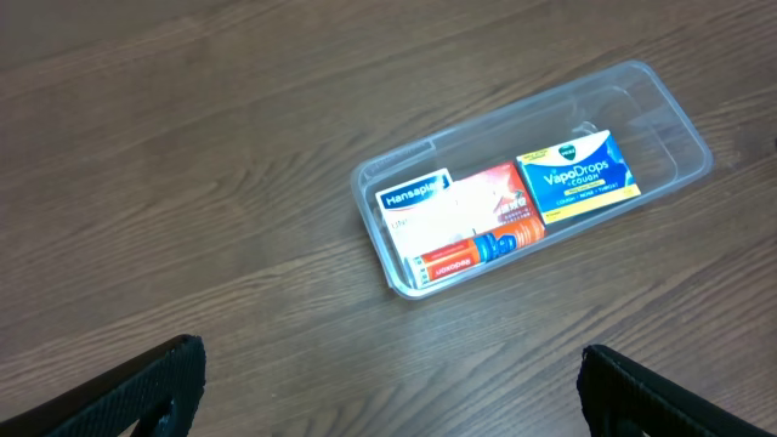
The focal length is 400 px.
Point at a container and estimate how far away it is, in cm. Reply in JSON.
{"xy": [619, 101], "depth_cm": 45.5}
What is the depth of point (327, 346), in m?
0.410
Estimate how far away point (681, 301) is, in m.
0.421
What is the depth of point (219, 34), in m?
0.524
